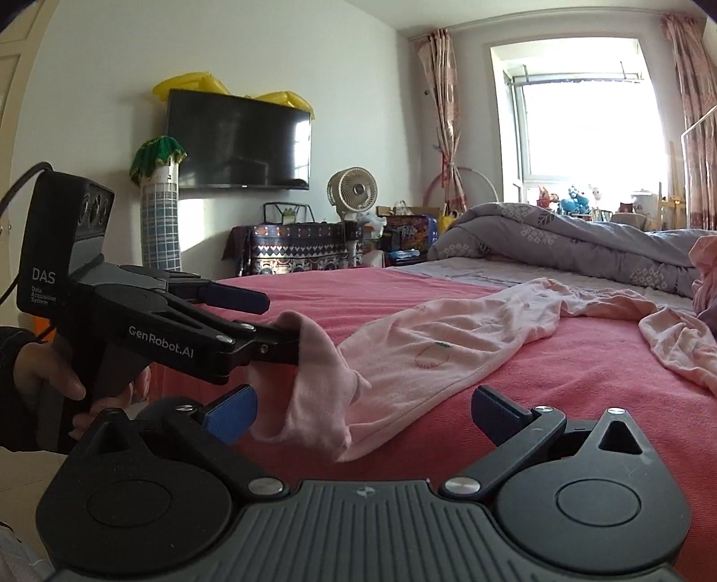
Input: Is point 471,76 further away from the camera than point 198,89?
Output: Yes
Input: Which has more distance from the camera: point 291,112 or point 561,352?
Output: Point 291,112 is farther.
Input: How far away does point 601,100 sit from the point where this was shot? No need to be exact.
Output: Somewhere near 210 cm.
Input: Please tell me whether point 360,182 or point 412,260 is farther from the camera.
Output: That's point 412,260.
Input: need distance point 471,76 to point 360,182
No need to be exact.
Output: Just about 189 cm.
